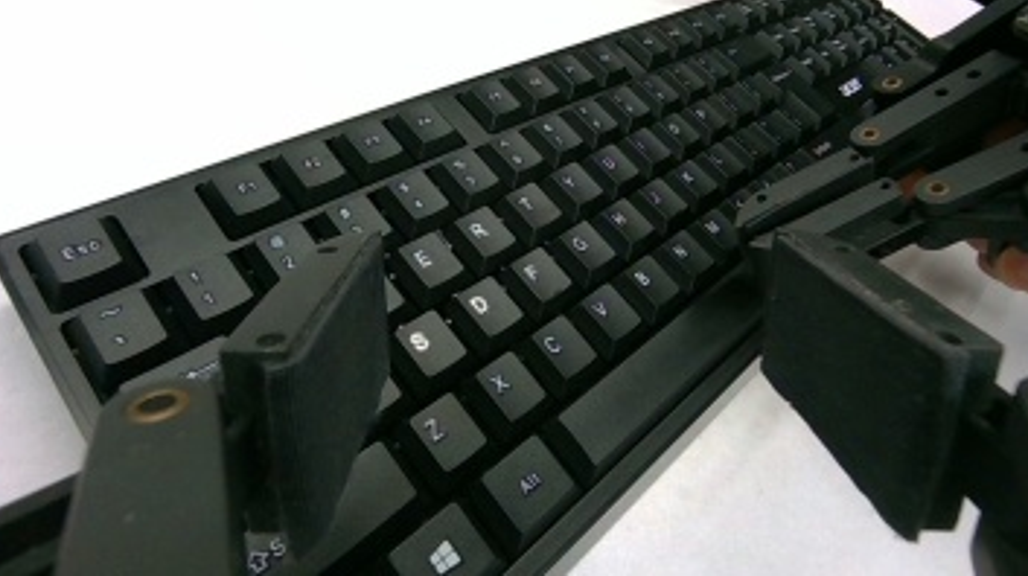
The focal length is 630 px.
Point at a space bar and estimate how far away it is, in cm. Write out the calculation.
Pixel: (633, 397)
Edges: (638, 352), (677, 399)
Span in the image = √((677 - 638)² + (399 - 352)²) = 61 px
Actual span ≈ 1.6 cm
Depth = focal length × actual span / span in the image = 630 × 1.6 / 61 = 16.5 cm
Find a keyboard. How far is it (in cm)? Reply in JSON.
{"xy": [551, 181], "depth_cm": 19.6}
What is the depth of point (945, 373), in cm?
6.6
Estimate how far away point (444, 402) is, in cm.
14.3
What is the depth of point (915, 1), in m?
0.442
